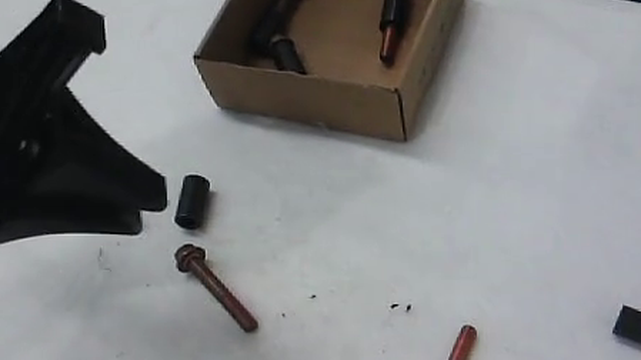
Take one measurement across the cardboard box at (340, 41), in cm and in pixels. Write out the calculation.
Real size ~ 16.4 cm
Edges: (212, 21), (441, 58)
Apparent size = sqrt((441 - 212)**2 + (58 - 21)**2) = 232 px
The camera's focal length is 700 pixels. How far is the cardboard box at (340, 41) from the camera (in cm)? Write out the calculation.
Depth = focal length * real size / apparent size = 700 * 16.4 / 232 = 49.5 cm
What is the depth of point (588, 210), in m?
0.449
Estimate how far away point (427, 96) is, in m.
0.507
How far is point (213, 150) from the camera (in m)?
0.506
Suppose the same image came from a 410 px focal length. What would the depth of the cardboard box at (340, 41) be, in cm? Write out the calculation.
Depth = focal length * real size / apparent size = 410 * 16.4 / 232 = 29.0 cm
